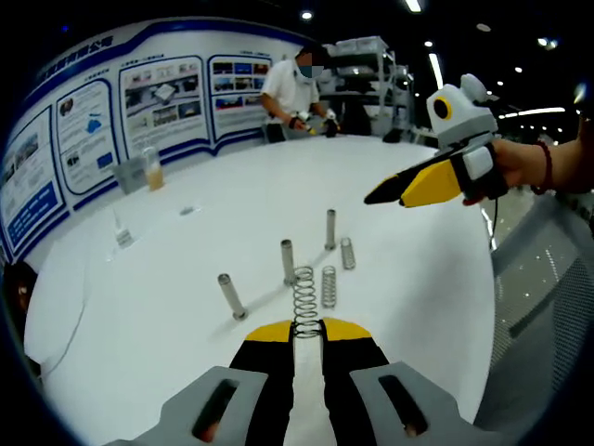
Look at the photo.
How distant is pixel [273, 103] from pixel [241, 281], in cm?
136.3 cm
Please give distance of pixel [415, 253] from pixel [342, 255]. I need it in cm.
11.3 cm
Find the depth of pixel [282, 128]. I need it in cm.
137.5 cm
